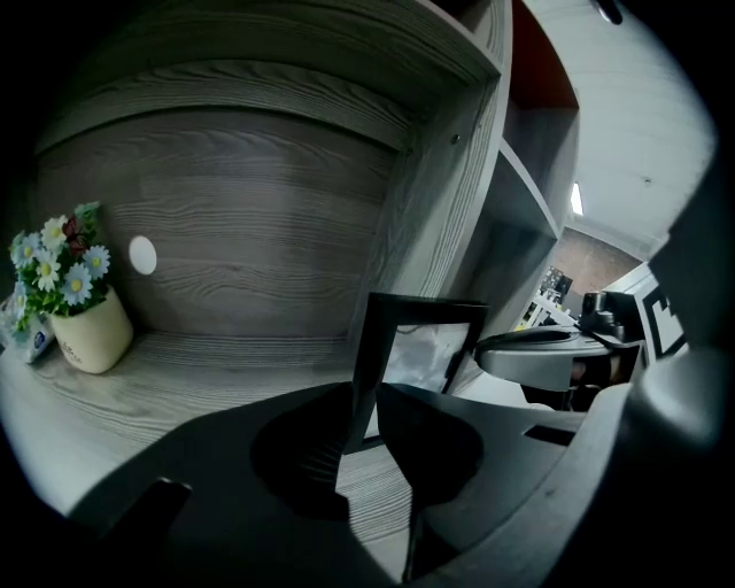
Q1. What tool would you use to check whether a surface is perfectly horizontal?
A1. A spirit level.

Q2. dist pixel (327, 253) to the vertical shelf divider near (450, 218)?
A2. ~0.150 metres

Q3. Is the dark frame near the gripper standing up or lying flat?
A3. It is standing upright.

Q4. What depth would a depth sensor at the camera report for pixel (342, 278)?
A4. ~0.237 metres

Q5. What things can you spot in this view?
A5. I can see a wood-grain shelf, a pot of daisy-like flowers, a black frame, a black gripper, and a ceiling light.

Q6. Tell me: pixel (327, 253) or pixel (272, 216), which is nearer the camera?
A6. pixel (272, 216)

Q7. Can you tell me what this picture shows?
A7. A robot gripper is reaching into a grey wood-grain shelf unit that holds a dark-framed item and a pot of flowers, with a bright room visible to the right.

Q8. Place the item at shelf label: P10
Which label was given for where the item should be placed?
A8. The item should go at shelf label P10.

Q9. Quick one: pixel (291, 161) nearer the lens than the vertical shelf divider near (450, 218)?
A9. no

